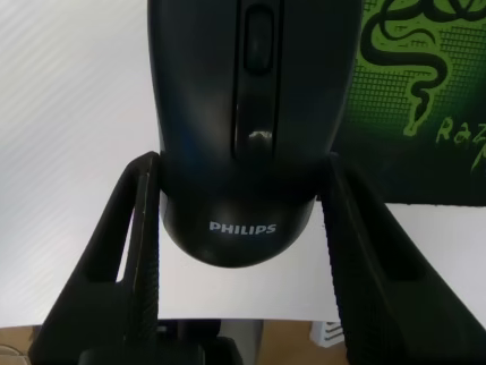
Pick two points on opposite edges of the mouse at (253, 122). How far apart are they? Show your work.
True size ~ 5.2 cm
Edges: (159, 122), (339, 122)
Size in pixels = 339 - 159 = 180 px
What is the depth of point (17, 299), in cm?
26.7
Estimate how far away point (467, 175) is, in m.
0.282
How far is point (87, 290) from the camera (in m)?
0.077
